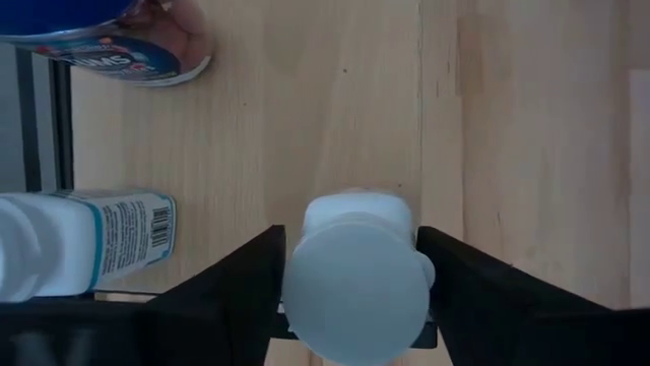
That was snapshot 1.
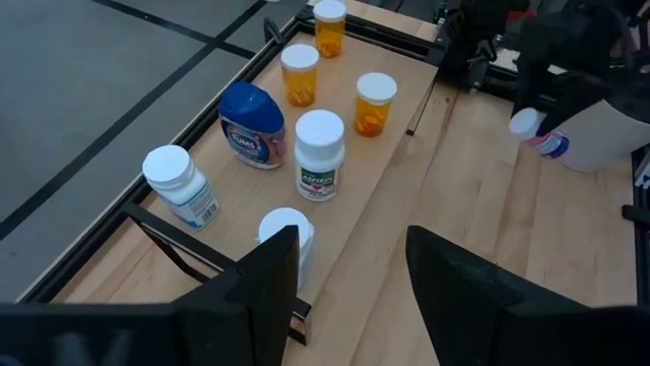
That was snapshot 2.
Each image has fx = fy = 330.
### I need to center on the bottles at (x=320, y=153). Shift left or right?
left

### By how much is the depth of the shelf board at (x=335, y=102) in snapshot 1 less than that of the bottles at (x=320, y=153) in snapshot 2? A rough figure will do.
12 centimeters

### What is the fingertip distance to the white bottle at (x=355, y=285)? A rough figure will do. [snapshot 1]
3 centimeters

